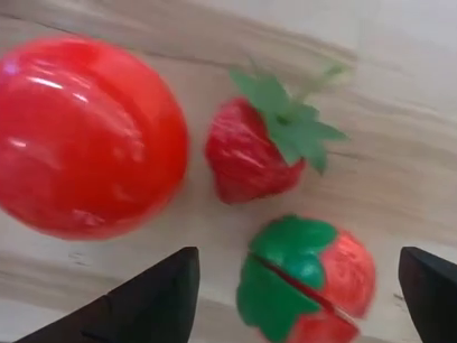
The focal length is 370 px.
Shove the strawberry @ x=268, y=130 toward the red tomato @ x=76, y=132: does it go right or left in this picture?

left

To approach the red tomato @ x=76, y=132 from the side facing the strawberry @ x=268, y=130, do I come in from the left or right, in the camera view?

right

